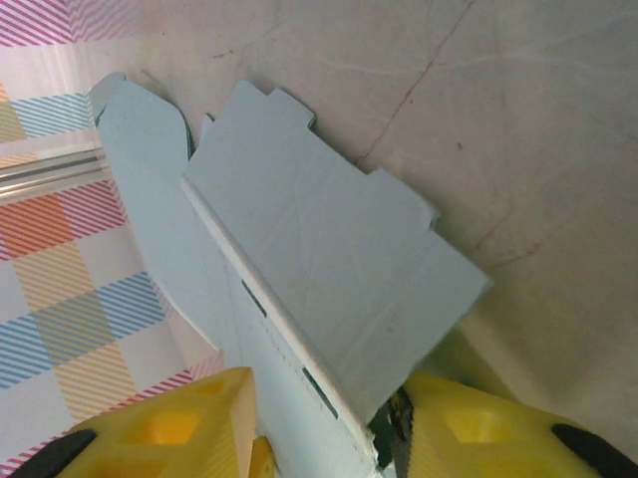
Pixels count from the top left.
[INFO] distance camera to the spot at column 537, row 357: 0.072 meters.
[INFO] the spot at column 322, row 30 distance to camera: 0.089 meters.
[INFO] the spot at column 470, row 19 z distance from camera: 0.061 meters.
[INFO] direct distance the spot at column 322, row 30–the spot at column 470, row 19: 0.039 meters.
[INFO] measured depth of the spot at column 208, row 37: 0.139 meters.
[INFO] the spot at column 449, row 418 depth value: 0.069 meters.
